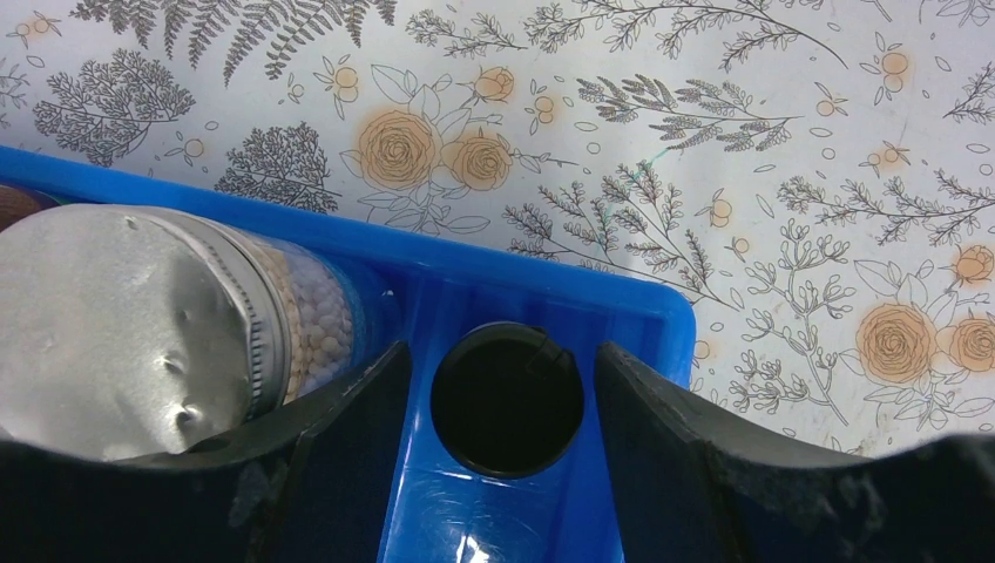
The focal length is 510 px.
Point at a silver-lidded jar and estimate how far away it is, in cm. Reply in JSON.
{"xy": [129, 305], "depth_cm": 8.6}
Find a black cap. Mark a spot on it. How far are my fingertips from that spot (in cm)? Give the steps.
Where the fingertips would meet: at (499, 349), depth ≈ 14.9 cm
Black cap: at (507, 400), depth ≈ 13.2 cm
Forward = object depth - fingertip depth = 13.2 - 14.9 = -1.7 cm
Right of the fingertips ≈ 0.2 cm
Down from the fingertips ≈ 1.1 cm
Distance = √(forward² + right² + down²) = √((-1.7)² + 0.2² + 1.1²) = 2.0 cm
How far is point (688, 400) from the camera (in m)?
0.096
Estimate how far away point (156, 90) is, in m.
0.246
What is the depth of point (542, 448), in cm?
13.2
